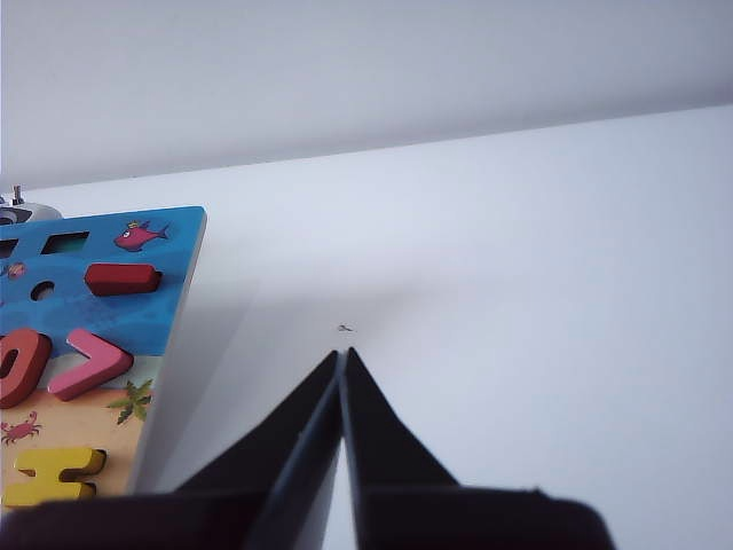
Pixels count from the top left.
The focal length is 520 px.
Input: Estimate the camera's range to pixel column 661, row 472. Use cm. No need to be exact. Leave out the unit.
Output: 20
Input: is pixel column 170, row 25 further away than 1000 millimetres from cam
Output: No.
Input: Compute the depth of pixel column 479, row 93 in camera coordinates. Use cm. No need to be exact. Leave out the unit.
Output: 53
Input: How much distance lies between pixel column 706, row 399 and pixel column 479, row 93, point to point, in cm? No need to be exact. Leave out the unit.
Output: 38
